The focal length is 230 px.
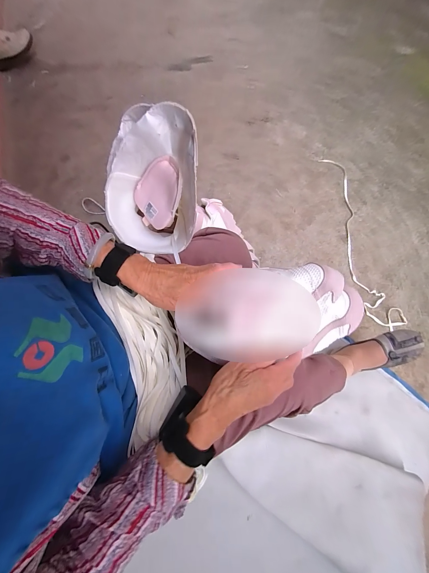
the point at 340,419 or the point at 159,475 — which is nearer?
the point at 159,475

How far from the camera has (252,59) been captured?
3.650 feet

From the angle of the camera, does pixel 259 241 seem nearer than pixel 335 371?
No

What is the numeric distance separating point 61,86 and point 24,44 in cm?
29.2

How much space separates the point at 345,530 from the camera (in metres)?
0.56

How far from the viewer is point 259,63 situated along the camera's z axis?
1.11 meters

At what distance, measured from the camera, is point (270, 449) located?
61.4cm

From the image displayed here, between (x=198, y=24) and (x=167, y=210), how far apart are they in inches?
55.02

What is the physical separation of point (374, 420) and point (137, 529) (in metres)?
0.70

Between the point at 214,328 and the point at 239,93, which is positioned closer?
the point at 214,328

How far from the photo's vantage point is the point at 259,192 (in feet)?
2.93

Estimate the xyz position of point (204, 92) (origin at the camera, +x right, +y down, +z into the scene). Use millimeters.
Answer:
(-44, -834, 1014)

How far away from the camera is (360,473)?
0.61 m

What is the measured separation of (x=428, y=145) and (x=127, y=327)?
4.359 feet

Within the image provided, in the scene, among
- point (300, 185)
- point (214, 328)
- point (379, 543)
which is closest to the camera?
point (214, 328)

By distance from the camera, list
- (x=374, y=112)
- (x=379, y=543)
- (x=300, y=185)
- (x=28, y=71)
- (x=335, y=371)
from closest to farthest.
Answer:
(x=335, y=371)
(x=379, y=543)
(x=300, y=185)
(x=374, y=112)
(x=28, y=71)

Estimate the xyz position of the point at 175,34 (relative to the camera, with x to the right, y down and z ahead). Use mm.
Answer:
(-195, -1245, 1167)

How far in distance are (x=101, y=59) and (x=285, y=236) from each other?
1.19 m

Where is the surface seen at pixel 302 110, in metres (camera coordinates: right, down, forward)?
(0.373, -0.751, 1.008)

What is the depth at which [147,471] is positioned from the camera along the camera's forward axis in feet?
0.81

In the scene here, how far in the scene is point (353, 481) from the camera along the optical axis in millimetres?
604

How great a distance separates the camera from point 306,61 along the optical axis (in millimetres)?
1077

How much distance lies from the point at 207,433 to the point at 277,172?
934 millimetres
